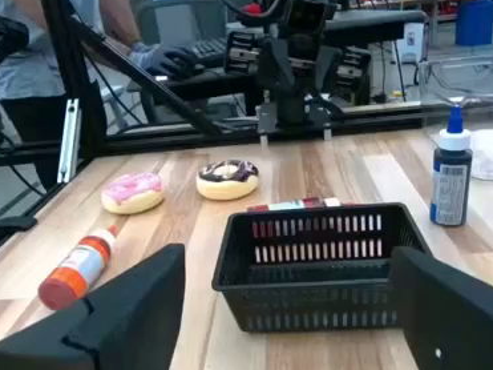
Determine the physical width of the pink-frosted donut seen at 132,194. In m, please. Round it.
around 0.08m

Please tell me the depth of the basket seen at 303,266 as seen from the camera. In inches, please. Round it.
around 16in

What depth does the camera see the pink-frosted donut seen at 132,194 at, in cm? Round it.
around 54cm

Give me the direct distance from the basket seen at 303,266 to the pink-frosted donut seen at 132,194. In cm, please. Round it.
around 25cm

